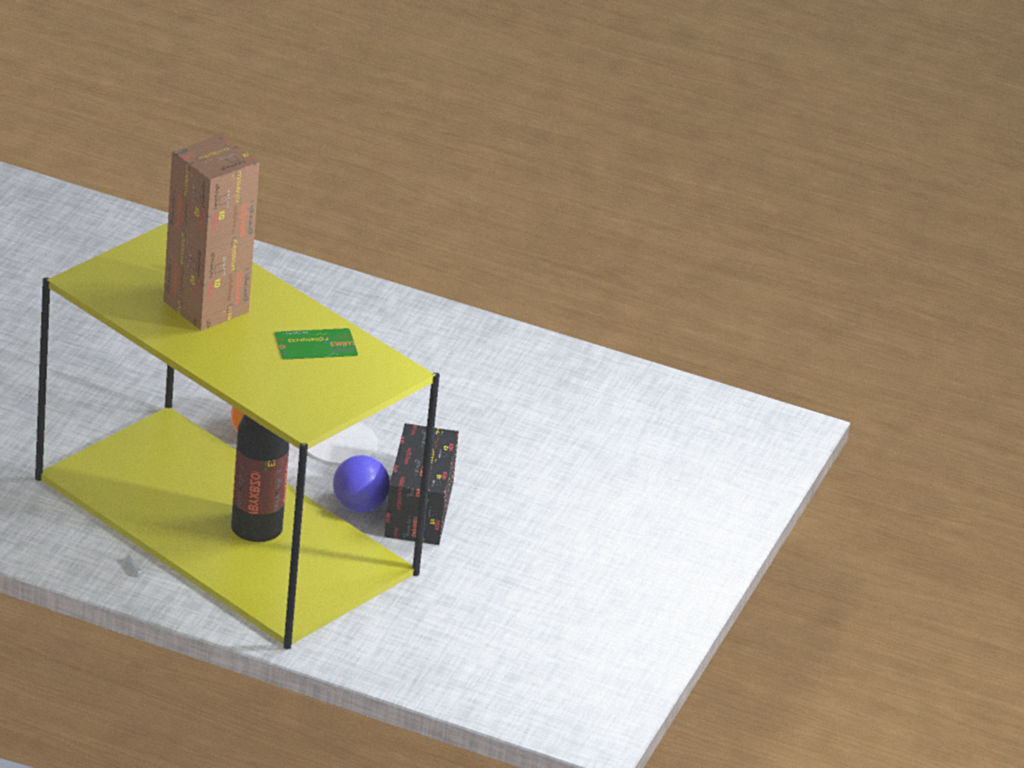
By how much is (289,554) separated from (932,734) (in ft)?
4.581

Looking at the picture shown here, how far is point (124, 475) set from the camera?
5109 millimetres

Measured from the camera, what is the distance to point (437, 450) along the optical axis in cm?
509.5

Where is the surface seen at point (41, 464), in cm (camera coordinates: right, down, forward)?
(-54.5, 9.3, 508.9)

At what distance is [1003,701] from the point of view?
20.239ft

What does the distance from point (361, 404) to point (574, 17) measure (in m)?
2.909

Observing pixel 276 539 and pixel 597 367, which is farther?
pixel 597 367

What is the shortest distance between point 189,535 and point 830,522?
5.504 feet

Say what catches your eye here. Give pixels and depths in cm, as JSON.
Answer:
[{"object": "bottle", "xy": [259, 482], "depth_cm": 497.9}]

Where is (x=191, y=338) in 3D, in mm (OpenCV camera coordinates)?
(-356, -51, 4877)

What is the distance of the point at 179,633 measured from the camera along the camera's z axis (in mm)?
4896

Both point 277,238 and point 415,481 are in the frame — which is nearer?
point 415,481

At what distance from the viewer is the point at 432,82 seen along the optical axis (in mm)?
7402

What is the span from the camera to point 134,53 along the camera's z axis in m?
7.389

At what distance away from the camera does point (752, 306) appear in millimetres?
6933

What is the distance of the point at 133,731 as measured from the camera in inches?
233.82

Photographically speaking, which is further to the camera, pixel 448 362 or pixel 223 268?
pixel 448 362

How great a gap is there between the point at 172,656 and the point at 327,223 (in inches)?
45.03
